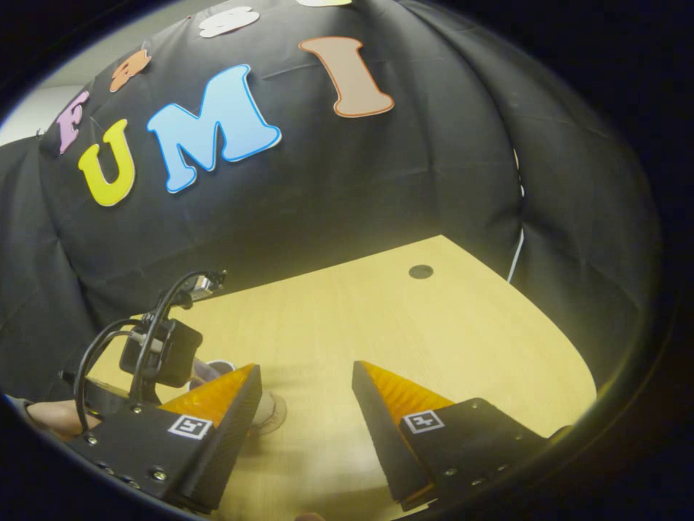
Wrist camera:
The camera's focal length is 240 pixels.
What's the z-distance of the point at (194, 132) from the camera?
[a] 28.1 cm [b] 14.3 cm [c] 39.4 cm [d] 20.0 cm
c
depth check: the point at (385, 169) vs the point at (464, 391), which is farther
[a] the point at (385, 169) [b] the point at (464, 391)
a
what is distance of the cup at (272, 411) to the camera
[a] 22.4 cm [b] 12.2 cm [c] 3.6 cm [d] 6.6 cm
a
